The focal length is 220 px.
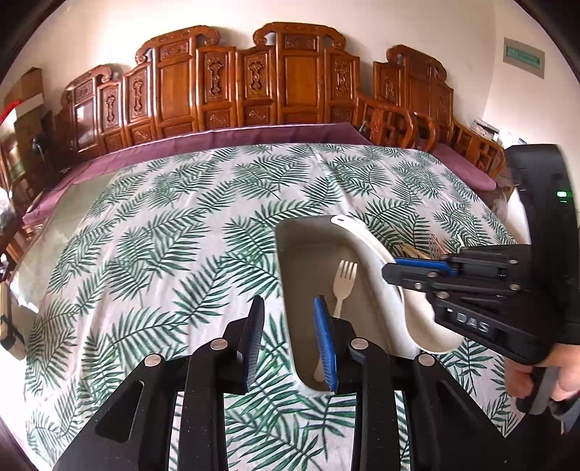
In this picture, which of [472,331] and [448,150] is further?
[448,150]

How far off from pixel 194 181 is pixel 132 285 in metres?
0.276

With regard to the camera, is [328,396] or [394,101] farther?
[394,101]

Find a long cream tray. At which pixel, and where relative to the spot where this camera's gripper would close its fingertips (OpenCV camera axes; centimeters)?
(300, 246), offset (1.6, -3.5, 18.5)

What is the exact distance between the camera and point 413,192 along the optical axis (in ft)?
1.508

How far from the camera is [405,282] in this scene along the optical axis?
0.505 feet

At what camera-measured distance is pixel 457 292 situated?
10.1cm

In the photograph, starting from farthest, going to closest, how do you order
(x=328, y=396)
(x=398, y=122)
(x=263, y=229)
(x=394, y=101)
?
(x=394, y=101)
(x=398, y=122)
(x=263, y=229)
(x=328, y=396)

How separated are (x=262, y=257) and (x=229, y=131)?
0.958 meters

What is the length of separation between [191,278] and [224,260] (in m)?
0.053

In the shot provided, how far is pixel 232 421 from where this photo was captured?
0.164 meters

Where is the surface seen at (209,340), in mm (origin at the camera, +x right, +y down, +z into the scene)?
(-90, 105, 225)

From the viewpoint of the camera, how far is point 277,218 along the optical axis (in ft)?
1.216

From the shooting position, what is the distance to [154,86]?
84.4cm

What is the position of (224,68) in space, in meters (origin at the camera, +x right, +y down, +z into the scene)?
(-0.351, -0.962, 0.881)

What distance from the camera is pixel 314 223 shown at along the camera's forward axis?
11.69 inches

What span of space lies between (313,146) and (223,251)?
43.8 cm

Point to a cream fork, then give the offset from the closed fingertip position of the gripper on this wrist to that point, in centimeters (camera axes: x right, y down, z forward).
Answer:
(344, 279), offset (6.9, 0.6, 14.0)

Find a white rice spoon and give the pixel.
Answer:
[362,238]

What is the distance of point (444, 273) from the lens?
0.427 ft
